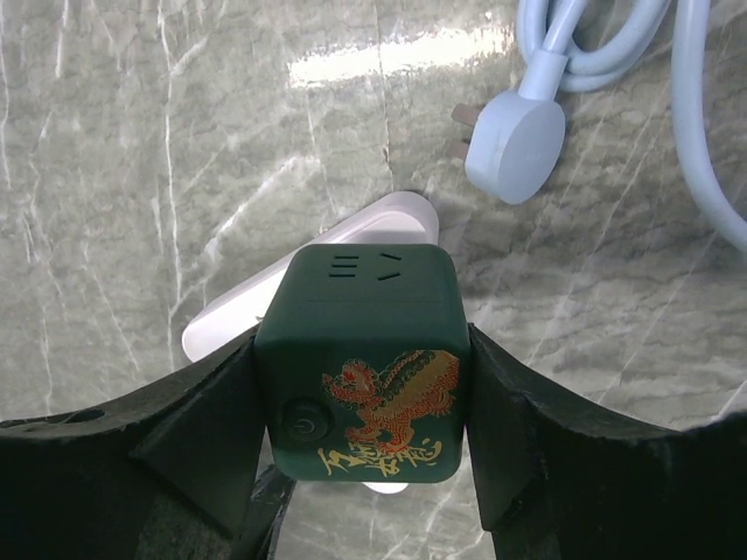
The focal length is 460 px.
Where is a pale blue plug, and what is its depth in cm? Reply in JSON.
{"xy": [516, 145], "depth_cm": 14.7}
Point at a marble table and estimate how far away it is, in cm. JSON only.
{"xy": [140, 153], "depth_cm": 25.4}
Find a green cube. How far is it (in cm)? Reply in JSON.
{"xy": [356, 303], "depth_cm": 12.4}
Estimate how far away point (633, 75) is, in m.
0.156
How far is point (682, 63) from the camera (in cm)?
12.0
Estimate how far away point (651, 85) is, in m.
0.155
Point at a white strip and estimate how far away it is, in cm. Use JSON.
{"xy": [252, 313], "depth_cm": 20.5}
